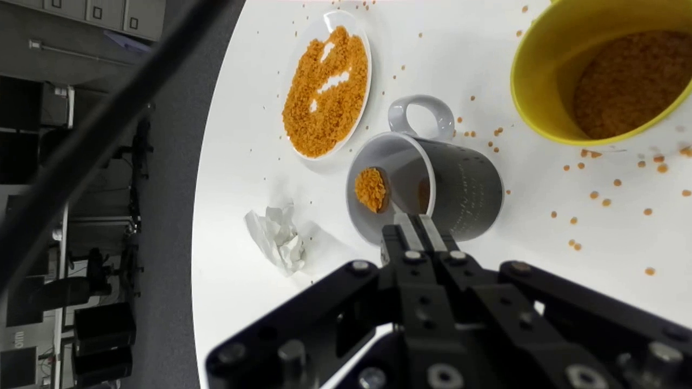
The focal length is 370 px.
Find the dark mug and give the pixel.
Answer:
(467,189)

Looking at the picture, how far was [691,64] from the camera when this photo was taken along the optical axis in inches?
8.23

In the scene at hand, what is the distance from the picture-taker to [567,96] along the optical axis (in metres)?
0.253

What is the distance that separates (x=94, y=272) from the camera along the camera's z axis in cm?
404.1

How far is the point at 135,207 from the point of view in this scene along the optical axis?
14.630 feet

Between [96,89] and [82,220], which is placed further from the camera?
[82,220]

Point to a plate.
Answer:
(334,82)

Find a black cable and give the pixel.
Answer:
(105,128)

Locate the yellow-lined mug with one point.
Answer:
[546,73]

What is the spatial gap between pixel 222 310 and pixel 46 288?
4.103 metres

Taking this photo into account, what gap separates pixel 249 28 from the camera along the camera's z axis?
675mm

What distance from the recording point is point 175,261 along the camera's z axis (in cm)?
331.2

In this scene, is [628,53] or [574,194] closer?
[628,53]

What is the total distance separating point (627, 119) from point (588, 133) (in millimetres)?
23

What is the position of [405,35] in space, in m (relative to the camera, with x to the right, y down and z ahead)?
(0.069, -0.169, 0.395)

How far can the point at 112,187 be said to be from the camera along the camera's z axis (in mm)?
4486

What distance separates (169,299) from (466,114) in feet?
12.053

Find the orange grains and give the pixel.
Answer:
(370, 189)

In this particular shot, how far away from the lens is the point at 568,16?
0.204 meters

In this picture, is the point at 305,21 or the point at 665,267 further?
the point at 305,21

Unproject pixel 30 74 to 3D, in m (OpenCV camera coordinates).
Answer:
(-2.899, -1.121, 3.466)

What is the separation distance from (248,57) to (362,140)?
357mm
